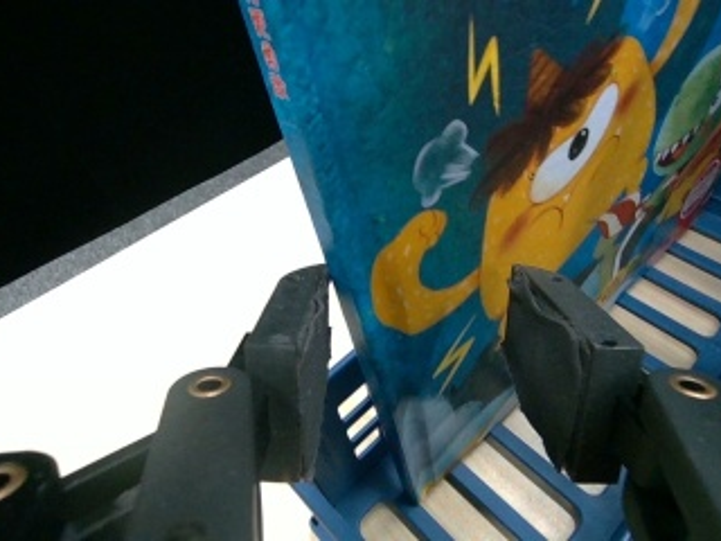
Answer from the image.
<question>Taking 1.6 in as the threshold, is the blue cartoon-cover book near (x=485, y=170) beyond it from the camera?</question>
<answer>yes</answer>
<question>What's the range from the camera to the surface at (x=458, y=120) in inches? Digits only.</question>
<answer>3.0</answer>
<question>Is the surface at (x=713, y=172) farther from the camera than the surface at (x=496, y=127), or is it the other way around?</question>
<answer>surface at (x=713, y=172)</answer>
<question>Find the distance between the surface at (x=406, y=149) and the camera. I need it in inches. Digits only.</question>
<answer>2.8</answer>
